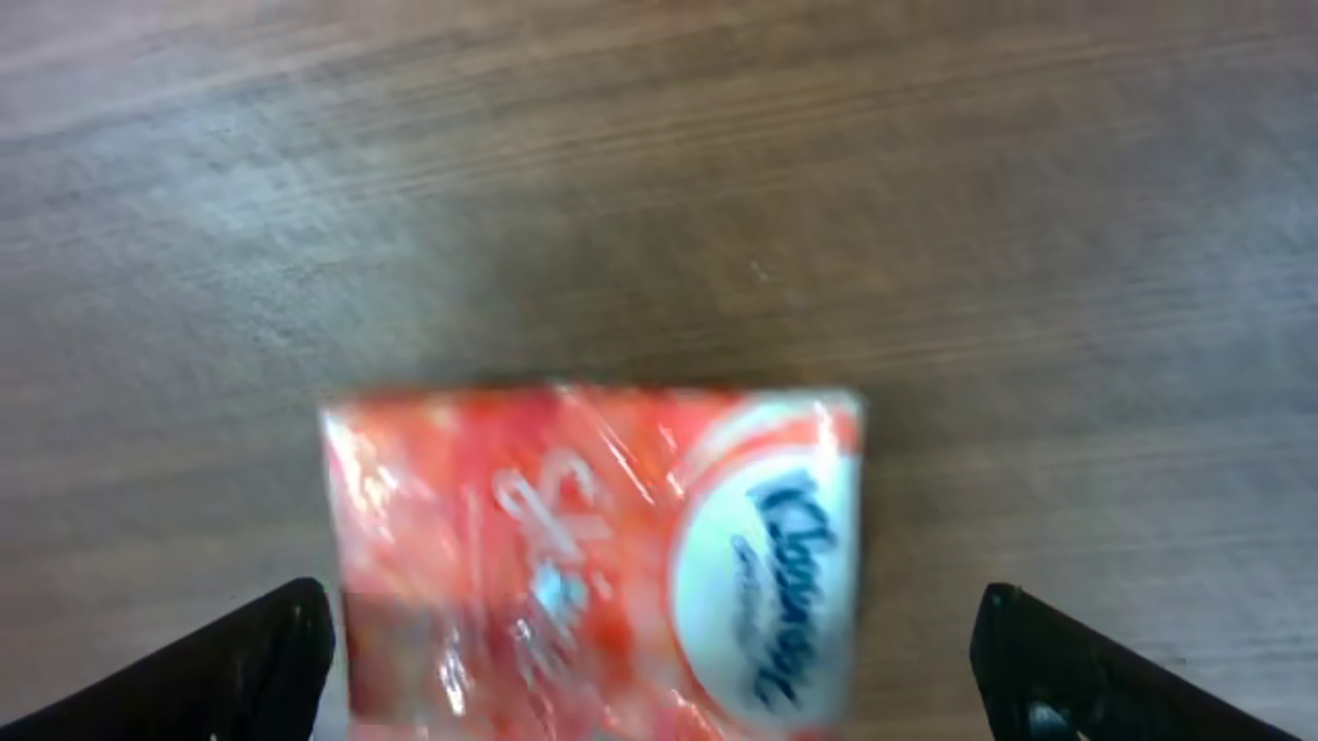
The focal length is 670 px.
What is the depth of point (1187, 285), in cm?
10.5
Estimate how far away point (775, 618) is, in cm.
8.7
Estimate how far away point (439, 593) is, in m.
0.089
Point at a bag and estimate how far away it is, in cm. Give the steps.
Position in the image: (602, 534)
Edges: (340, 563), (855, 563)
Size in pixels = 855 - 340 = 515 px
Physical size ≈ 6.9 cm
Depth = focal length · physical size / size in pixels = 670 · 6.9 / 515 = 9.0 cm
